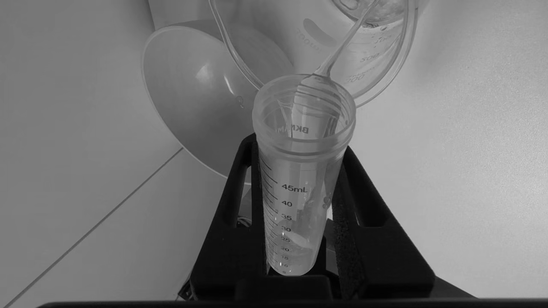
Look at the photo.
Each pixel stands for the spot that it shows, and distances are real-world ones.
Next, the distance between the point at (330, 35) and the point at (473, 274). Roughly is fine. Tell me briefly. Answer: It's about 0.30 m.
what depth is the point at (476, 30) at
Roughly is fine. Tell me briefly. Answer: Maybe 0.16 m.
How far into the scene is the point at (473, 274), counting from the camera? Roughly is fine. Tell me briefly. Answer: Somewhere near 0.30 m.
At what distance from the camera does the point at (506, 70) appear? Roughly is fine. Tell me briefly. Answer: Its depth is about 0.17 m.
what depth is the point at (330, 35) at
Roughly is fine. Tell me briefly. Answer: Its depth is about 0.21 m.
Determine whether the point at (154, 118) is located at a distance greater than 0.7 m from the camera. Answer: no
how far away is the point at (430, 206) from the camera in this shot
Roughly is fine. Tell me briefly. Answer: I'd estimate 0.27 m.
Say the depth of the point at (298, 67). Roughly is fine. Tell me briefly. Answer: 0.25 m.
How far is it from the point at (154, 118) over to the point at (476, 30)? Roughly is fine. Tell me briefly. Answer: I'd say 0.34 m.
